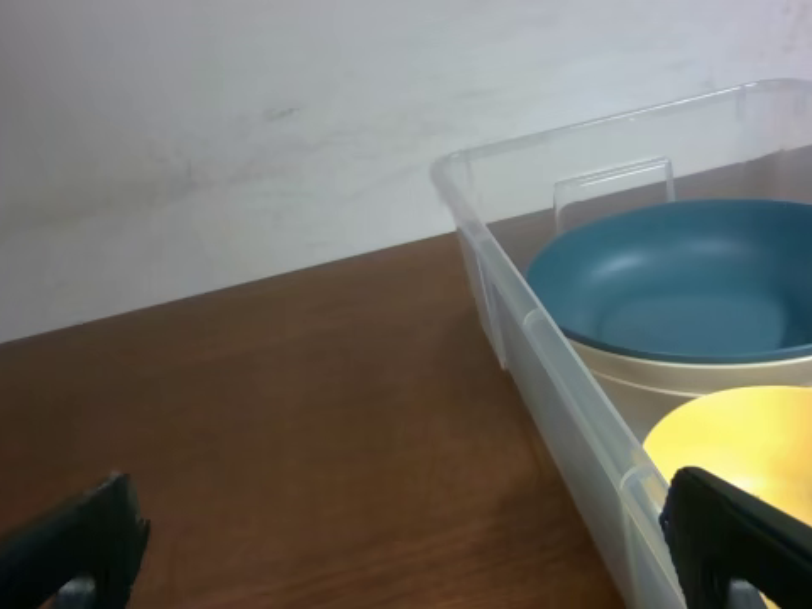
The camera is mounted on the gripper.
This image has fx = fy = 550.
**Question:** Could you estimate how far the blue bowl at 691,281 is from the camera?
(A) 0.391 m
(B) 0.796 m
(C) 3.299 m
(D) 1.621 m
**Answer:** (A)

**Question:** In the image from the wrist camera, what shift lines the gripper up on the container at 792,141?
(A) left: 0.285 m, up: 0.005 m
(B) right: 0.285 m, up: 0.005 m
**Answer:** (B)

**Question:** How far does the blue bowl at 691,281 sit to either side of the jaws?
(A) right: 0.201 m
(B) left: 0.201 m
**Answer:** (A)

**Question:** how far till the fingertips are even with the container at 792,141
(A) 0.348 m
(B) 0.175 m
(C) 0.044 m
(D) 0.088 m
**Answer:** (A)

